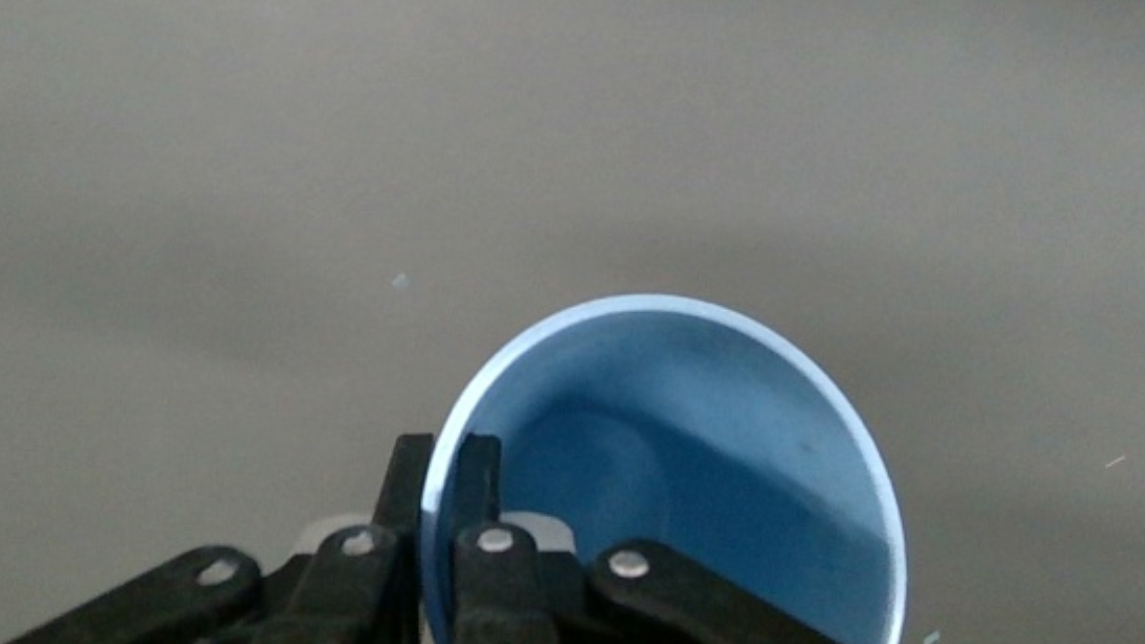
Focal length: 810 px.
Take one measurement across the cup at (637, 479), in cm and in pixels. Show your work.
Actual size ≈ 8.3 cm
Edge pixels: (429, 475), (891, 484)
Apparent size = √((891 − 429)² + (484 − 475)²) = 462 px
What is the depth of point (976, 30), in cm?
43.5
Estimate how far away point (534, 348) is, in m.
0.15
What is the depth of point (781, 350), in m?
0.15
